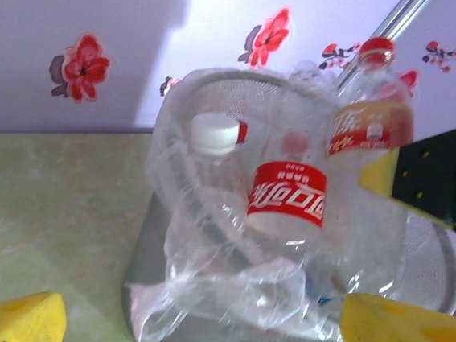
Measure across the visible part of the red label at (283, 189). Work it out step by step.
Real span ~ 5.5 cm
Edge pixels: (254, 184), (324, 197)
Span in pixels = sqrt((324 - 254)**2 + (197 - 184)**2) = 71 px
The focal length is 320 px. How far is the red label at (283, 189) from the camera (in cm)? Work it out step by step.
Distance from the camera = focal length * real span / span in pixels = 320 * 5.5 / 71 = 24.8 cm
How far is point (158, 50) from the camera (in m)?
0.512
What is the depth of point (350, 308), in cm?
8.9
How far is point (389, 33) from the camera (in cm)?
65.9
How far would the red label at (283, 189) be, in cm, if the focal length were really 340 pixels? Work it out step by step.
Distance from the camera = focal length * real span / span in pixels = 340 * 5.5 / 71 = 26.3 cm
